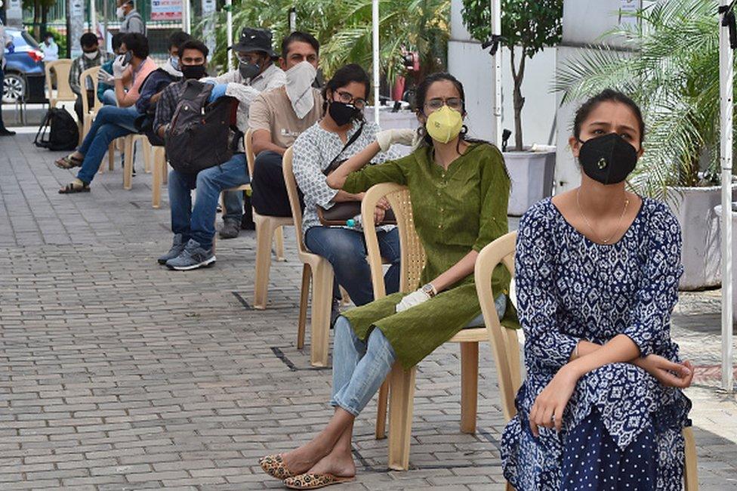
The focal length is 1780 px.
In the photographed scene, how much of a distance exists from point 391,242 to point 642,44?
249 cm

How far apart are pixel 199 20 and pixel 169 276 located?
14464mm

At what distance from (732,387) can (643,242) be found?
2799 mm

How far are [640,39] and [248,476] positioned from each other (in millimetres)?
4719

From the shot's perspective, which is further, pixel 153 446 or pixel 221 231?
pixel 221 231

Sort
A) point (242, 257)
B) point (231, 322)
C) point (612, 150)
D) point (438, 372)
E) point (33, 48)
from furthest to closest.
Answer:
point (33, 48) → point (242, 257) → point (231, 322) → point (438, 372) → point (612, 150)

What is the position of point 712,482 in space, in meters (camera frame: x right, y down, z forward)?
(1.17, 0.81, 6.05)

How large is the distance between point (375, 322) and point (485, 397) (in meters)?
1.53

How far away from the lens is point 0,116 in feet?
79.8

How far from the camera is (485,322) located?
557 centimetres

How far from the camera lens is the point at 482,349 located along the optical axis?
8.75 metres

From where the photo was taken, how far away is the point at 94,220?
14.6 metres

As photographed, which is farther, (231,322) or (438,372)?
(231,322)

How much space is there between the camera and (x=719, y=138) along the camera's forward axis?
31.4 ft

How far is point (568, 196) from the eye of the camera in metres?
5.10

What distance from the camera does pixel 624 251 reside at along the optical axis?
4.97 meters

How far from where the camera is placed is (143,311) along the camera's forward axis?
10.1 metres

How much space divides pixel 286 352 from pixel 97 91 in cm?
1056

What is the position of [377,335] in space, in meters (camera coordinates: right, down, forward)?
(0.03, 0.31, 6.11)

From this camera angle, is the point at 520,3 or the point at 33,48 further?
the point at 33,48

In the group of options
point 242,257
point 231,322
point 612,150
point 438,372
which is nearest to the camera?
point 612,150

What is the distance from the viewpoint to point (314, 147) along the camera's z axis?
845 centimetres

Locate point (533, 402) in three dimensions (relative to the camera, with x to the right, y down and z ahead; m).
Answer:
(0.46, 0.43, 4.93)
